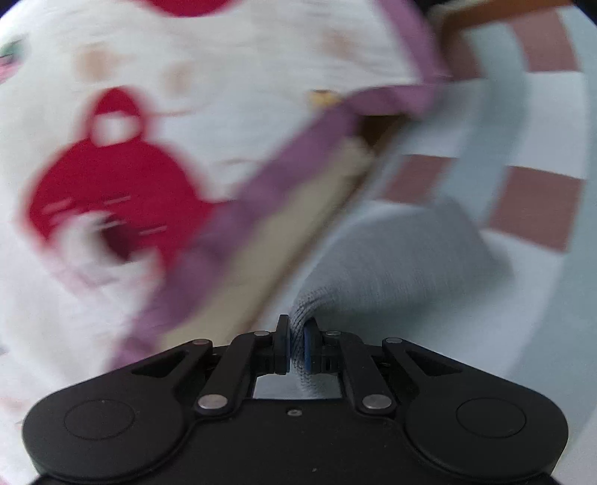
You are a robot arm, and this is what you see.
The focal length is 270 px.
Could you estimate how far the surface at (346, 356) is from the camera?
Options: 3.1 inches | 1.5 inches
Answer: 3.1 inches
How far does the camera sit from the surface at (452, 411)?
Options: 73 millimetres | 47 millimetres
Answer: 47 millimetres
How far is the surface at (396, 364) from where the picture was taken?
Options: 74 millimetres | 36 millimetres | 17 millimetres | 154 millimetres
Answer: 74 millimetres
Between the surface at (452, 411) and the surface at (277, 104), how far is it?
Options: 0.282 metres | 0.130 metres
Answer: 0.282 metres
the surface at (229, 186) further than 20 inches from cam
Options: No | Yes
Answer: No
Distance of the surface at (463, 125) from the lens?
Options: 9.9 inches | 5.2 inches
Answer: 9.9 inches
